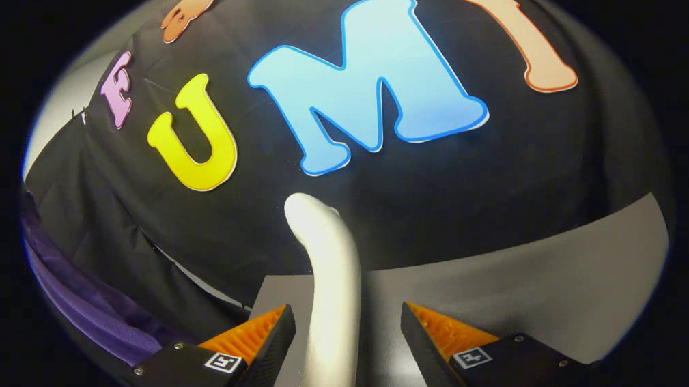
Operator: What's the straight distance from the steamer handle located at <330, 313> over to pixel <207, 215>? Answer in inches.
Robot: 24.3 inches
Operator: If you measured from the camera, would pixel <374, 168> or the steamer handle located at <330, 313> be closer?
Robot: the steamer handle located at <330, 313>
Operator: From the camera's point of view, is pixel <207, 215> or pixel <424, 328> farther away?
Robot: pixel <207, 215>
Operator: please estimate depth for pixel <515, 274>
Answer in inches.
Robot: 4.9 inches
